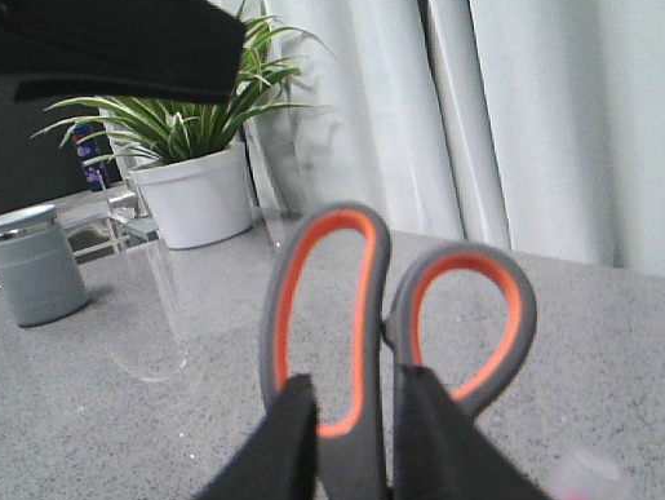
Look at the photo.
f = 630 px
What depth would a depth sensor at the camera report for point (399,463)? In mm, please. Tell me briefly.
Roughly 108 mm from the viewpoint.
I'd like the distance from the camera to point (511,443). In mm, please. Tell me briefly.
333 mm or so.
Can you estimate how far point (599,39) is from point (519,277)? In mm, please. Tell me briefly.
They're about 419 mm apart.
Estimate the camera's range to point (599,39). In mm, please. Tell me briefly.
519 mm.
